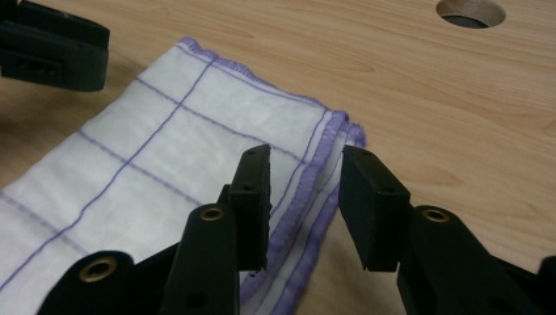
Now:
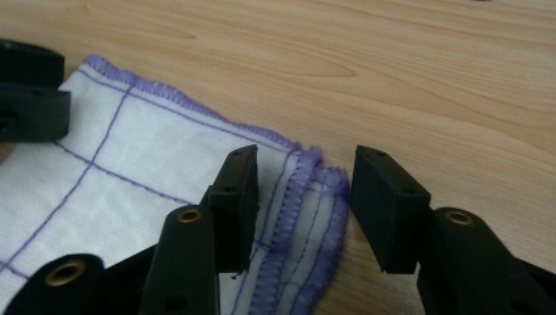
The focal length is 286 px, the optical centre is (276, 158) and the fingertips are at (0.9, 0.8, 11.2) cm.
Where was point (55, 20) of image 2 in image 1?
[143, 17]
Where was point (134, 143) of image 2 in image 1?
[214, 96]
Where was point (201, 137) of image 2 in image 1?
[262, 98]
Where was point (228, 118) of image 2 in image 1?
[282, 89]
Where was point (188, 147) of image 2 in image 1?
[253, 104]
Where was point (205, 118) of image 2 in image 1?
[265, 87]
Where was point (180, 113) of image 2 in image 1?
[248, 82]
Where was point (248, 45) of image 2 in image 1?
[294, 45]
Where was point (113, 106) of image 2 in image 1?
[199, 71]
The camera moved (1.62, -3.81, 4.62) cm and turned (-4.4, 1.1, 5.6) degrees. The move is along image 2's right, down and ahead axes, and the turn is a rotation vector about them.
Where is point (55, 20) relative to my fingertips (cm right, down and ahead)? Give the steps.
Same point in image 1: (143, 17)
Lens distortion: small
Without the rotation = (143, 17) rotated by (4.4, -1.1, -5.6) degrees = (116, 2)
Disparity in x = 116 - 55 = 61 px
Pixels from centre = 116 - 276 = -160 px
Depth = (focal length · move right - pixels from centre · move ahead) / disparity = (286 · 1.62 - (-160) · 4.62) / 61 = (463.32 - (-739.2)) / 61 = 1202.52 / 61 = 19.7 cm
Right of the camera ≈ -15.4 cm
Down from the camera ≈ -9.6 cm
Offset = (right, down, depth) - fingertips = (-15.4, -9.6, 19.7) - (0.9, 0.8, 11.2) = (-16.3, -10.4, 8.5) cm
Would the fingertips close on that exact spot? no
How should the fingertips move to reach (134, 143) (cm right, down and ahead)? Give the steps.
Same point in image 1: (214, 96)
Lens distortion: small
Without the rotation = (214, 96) rotated by (4.4, -1.1, -5.6) degrees = (200, 79)
Disparity in x = 200 - 134 = 66 px
Pixels from centre = 200 - 276 = -76 px
Depth = (focal length · move right - pixels from centre · move ahead) / disparity = (286 · 1.62 - (-76) · 4.62) / 66 = (463.32 - (-351.12)) / 66 = 814.44 / 66 = 12.3 cm
Right of the camera = (x - centre x) · depth / focal length = (134 - 276) · 12.3 / 286 = -6.1 cm
Down from the camera = (y - centre y) · depth / focal length = (143 - 158) · 12.3 / 286 = -0.6 cm
Offset = (right, down, depth) - fingertips = (-6.1, -0.6, 12.3) - (0.9, 0.8, 11.2) = (-7.0, -1.4, 1.1) cm
Would the fingertips close on that exact spot? no
